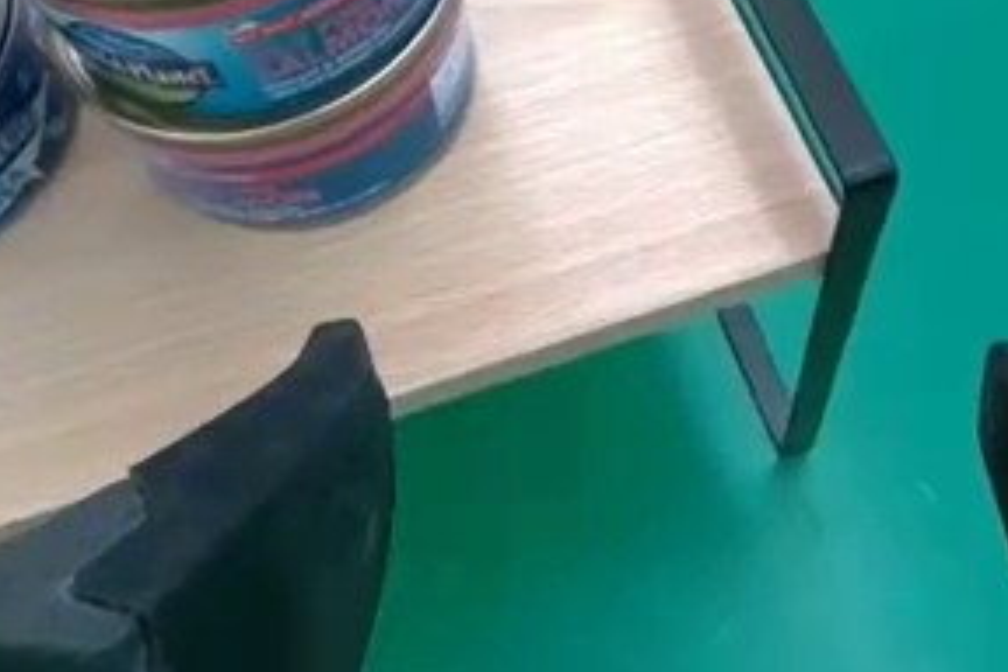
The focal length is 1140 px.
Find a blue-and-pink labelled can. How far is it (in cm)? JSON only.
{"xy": [222, 47], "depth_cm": 19.1}
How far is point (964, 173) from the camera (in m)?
0.422
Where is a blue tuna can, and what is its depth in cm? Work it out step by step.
Location: (302, 169)
Opposite edges: (161, 184), (470, 72)
Apparent size = sqrt((470 - 161)^2 + (184 - 72)^2) = 329 px
Real size: about 7.0 cm
Depth = focal length * real size / apparent size = 1140 * 7.0 / 329 = 24.3 cm
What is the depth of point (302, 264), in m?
0.248
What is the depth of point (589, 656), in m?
0.344
